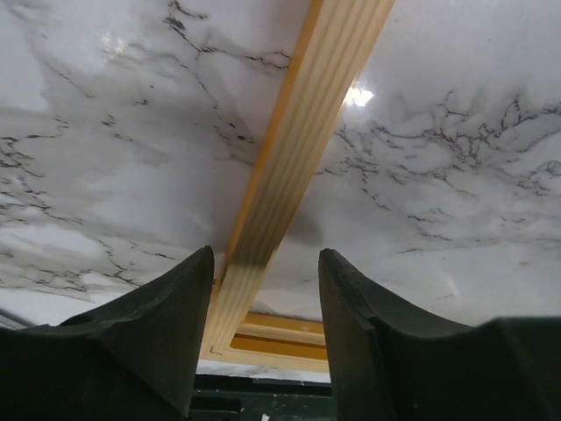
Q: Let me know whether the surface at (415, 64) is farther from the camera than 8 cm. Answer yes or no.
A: Yes
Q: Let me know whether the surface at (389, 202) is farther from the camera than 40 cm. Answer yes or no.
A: No
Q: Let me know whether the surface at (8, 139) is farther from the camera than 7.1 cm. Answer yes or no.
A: Yes
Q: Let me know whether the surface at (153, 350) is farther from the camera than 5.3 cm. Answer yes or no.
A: Yes
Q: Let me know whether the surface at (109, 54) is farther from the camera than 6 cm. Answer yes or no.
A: Yes
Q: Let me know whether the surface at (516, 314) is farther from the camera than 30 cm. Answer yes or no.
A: No
